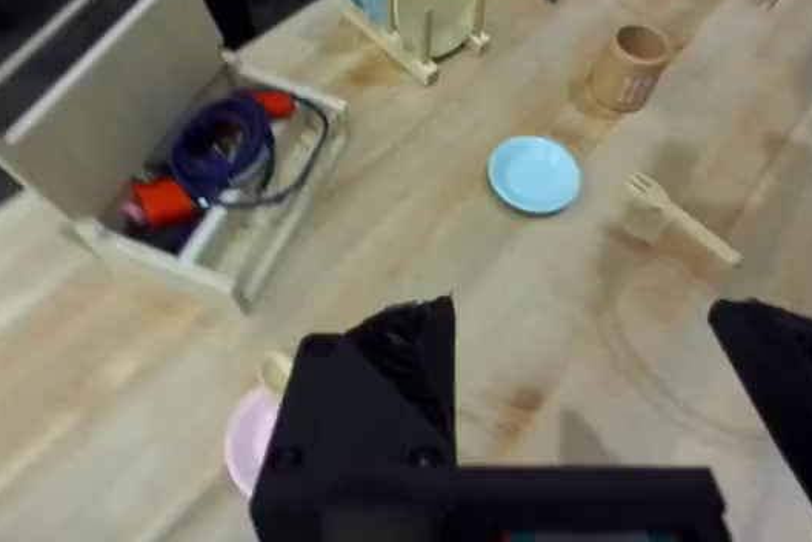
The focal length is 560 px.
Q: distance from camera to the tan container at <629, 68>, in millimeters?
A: 494 millimeters
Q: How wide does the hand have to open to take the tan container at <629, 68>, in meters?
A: 0.056 meters
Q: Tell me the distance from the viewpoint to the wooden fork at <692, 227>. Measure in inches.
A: 18.9 inches
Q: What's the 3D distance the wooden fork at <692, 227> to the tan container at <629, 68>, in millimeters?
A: 150 millimeters
